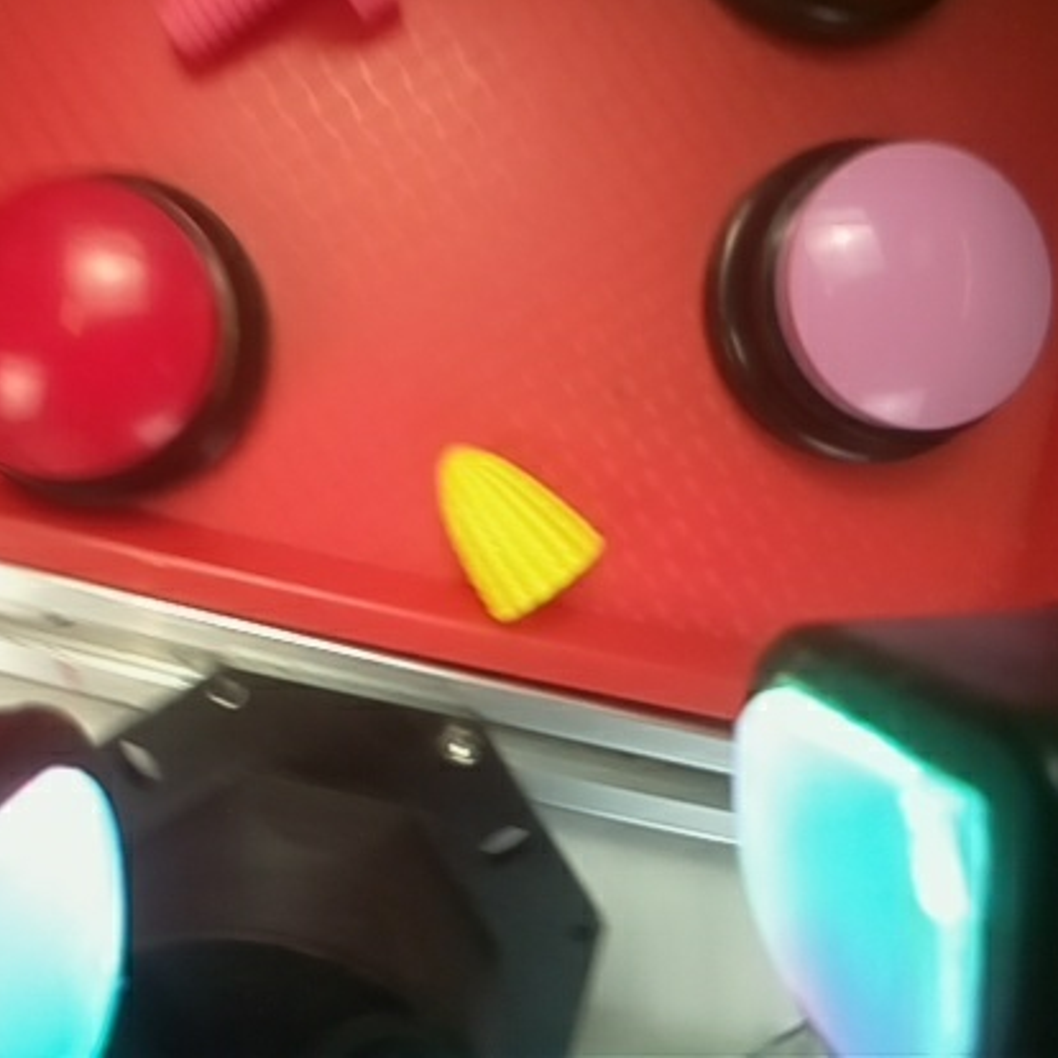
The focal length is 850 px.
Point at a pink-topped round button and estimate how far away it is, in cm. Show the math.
Pixel: (916, 292)
Endpoints: (912, 144), (912, 430)
Size in the image = 430 − 144 = 286 px
Physical size ≈ 7.6 cm
Distance from the camera = focal length × physical size ÷ size in the image = 850 × 7.6 ÷ 286 = 22.6 cm
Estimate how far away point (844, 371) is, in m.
0.214
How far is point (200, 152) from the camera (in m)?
0.236
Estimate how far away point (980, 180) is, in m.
0.218
